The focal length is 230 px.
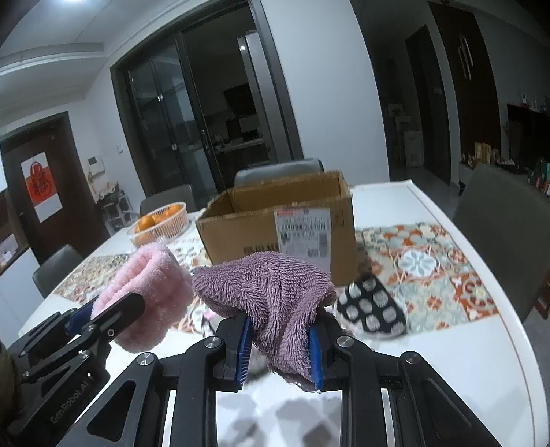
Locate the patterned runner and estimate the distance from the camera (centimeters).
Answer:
(431, 277), 29.5 centimeters

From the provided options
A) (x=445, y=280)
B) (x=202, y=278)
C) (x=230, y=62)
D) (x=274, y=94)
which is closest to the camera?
(x=202, y=278)

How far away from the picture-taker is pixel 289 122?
1425mm

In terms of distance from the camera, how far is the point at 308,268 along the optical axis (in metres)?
0.113

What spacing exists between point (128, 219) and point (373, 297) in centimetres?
240.2

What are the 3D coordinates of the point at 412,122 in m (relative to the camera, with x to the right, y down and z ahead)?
(2.180, -1.675, 2.881)

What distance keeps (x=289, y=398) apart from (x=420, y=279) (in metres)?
0.265

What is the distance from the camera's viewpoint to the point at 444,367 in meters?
0.164

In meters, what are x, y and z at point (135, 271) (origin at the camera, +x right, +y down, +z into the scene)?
(-0.105, 0.035, 0.144)

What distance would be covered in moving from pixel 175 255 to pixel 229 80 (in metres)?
3.599

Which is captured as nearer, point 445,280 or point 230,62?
point 445,280

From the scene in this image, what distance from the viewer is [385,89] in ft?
9.731

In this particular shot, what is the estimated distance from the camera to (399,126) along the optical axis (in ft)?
9.841

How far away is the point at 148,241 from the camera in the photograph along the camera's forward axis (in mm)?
678

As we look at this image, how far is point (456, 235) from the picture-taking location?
35.4 cm

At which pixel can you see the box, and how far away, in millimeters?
(245, 226), 314 millimeters

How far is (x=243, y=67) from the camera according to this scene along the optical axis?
118.41 inches

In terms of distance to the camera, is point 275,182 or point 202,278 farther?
point 275,182

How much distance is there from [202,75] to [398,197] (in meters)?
3.934

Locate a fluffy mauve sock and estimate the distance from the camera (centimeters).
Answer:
(274, 295), 10.5 centimeters
